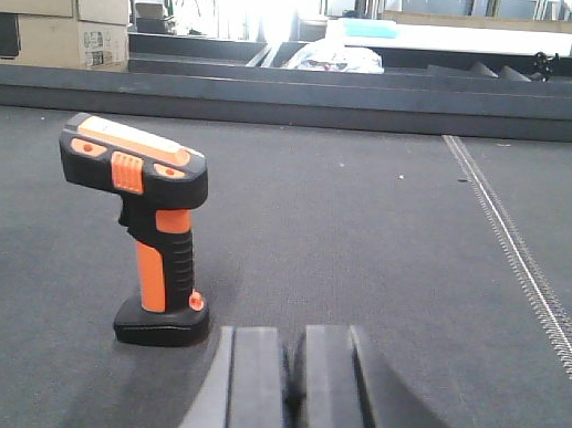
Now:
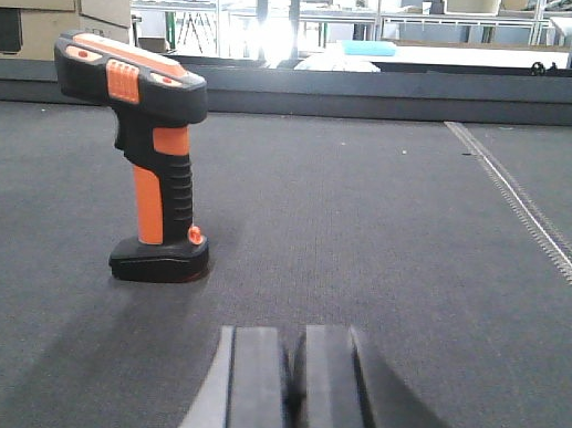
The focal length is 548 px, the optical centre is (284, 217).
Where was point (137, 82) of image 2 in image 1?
[141, 174]
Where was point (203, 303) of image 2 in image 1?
[203, 373]
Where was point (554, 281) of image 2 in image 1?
[539, 345]
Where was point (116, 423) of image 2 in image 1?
out of view
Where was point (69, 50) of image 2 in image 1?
[74, 144]
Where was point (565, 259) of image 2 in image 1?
[552, 317]
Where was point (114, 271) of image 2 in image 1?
[118, 335]
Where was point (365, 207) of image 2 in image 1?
[361, 249]
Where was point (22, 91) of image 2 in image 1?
[21, 96]
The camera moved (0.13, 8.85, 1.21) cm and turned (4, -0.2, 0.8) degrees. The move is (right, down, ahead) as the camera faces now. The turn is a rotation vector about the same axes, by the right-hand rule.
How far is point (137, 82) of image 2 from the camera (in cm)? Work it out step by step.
Match in image 1: (141, 174)
Lens distortion: small
Without the rotation = (141, 174) rotated by (-4, 0.2, -0.8) degrees = (143, 214)
Disparity in y = 214 - 82 = 132 px
Pixels from centre = 214 - 217 = -3 px
Depth = (focal length * move down - pixels from centre * move ahead) / disparity = (548 * 8.85 - (-3) * 1.21) / 132 = (4849.8 - (-3.63)) / 132 = 4853.43 / 132 = 36.8 cm
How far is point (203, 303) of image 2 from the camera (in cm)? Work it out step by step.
Match in image 1: (203, 373)
Lens distortion: small
Without the rotation = (203, 373) rotated by (-4, 0.2, -0.8) degrees = (206, 416)
Disparity in y = 416 - 303 = 113 px
Pixels from centre = 416 - 217 = 199 px
Depth = (focal length * move down - pixels from centre * move ahead) / disparity = (548 * 8.85 - 199 * 1.21) / 113 = (4849.8 - 240.79) / 113 = 4609.01 / 113 = 40.8 cm
